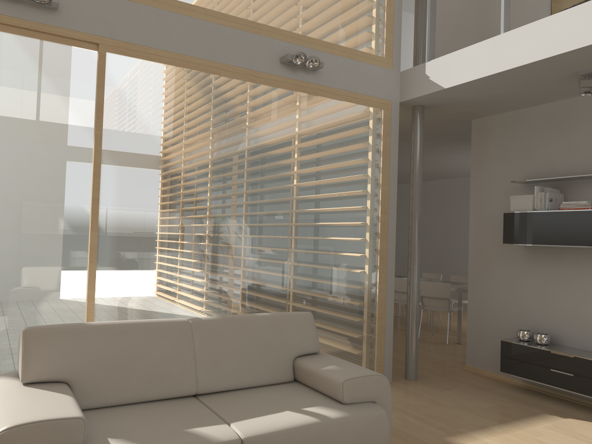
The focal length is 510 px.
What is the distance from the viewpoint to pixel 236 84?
409cm

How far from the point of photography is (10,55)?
330 cm

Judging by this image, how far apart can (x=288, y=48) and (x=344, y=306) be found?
2.31m

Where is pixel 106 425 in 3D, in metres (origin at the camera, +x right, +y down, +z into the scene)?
(-0.90, 0.96, 2.43)

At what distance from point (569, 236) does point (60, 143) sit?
13.2ft

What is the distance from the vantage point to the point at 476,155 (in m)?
5.54

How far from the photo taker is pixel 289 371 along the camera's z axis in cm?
325

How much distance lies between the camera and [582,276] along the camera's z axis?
4492mm

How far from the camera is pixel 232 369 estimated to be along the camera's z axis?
3.05m

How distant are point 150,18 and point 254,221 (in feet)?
5.61

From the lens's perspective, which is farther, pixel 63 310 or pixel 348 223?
pixel 348 223

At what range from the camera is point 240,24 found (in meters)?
4.12

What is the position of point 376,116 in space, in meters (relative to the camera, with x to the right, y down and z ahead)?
(0.76, -1.00, 4.84)

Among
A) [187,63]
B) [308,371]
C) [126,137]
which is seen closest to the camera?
[308,371]

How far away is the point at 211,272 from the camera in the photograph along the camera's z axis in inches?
156

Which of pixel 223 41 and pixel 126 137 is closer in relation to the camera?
pixel 126 137

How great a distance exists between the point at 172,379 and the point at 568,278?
11.8 ft

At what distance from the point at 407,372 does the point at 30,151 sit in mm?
3795

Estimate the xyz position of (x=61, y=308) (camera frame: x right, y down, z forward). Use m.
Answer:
(-1.57, 0.58, 3.44)

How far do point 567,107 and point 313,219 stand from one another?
255 cm

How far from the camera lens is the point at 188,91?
12.8ft

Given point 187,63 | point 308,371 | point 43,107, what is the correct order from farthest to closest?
1. point 187,63
2. point 43,107
3. point 308,371

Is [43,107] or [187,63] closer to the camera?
[43,107]
